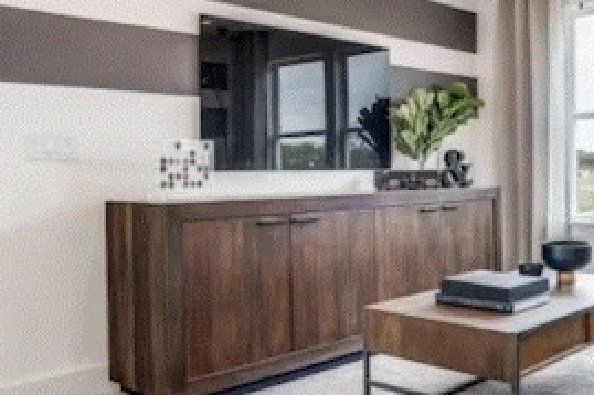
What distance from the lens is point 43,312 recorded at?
3.46 meters

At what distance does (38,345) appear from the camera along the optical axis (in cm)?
345

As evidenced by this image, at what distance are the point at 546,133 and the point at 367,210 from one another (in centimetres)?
185

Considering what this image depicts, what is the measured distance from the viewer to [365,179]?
4822mm

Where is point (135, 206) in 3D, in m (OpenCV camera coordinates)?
(-0.71, 0.03, 3.37)

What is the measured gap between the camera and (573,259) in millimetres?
3167

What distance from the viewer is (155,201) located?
10.8ft

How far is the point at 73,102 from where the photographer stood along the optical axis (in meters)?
3.49

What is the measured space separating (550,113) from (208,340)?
10.0 ft

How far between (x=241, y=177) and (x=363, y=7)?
1.53 metres

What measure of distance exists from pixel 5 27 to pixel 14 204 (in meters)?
0.78

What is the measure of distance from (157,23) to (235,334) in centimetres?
162

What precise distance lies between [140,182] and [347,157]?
143cm

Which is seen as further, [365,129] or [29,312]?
[365,129]

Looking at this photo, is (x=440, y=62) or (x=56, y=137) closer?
(x=56, y=137)

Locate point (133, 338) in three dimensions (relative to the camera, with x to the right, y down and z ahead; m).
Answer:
(-0.74, 0.65, 3.47)

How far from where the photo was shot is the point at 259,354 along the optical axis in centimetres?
355

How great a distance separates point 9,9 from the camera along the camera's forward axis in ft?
10.8

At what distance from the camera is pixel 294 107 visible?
14.0 ft

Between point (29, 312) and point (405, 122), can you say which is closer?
point (29, 312)

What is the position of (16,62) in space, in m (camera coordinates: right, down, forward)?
(-1.22, -0.60, 3.32)
